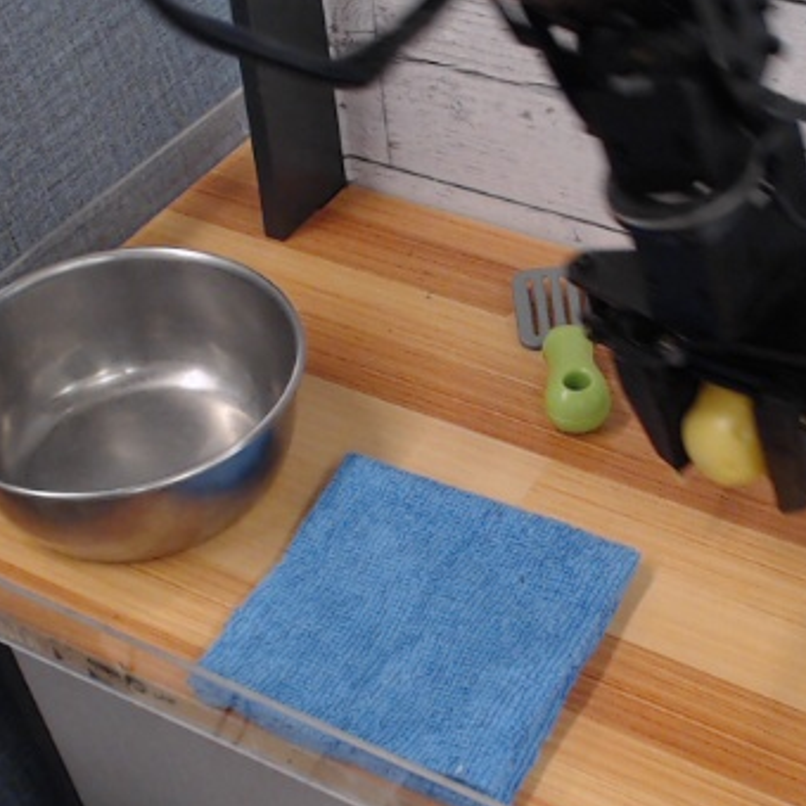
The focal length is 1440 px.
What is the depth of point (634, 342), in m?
0.413
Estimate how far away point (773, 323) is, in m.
0.379
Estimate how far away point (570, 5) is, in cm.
30.6
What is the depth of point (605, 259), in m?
0.417
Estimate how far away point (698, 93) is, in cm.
33.0
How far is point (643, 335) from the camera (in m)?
0.415
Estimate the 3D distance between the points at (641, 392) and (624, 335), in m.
0.019
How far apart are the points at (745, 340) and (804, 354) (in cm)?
1.7
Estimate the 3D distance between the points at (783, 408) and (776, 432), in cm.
1.2
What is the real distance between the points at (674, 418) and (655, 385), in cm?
1.8
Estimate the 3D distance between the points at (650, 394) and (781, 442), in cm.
4.6
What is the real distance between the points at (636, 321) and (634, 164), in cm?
7.2
